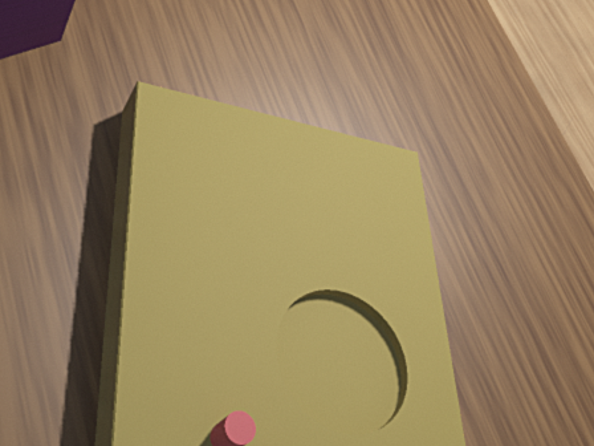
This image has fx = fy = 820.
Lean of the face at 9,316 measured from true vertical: 90 deg
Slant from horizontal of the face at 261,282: 0 deg
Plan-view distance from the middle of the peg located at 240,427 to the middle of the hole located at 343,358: 5 centimeters
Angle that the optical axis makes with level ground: 50 deg
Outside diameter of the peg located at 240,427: 1 centimeter
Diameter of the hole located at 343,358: 5 centimeters
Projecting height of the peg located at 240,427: 1 centimeter
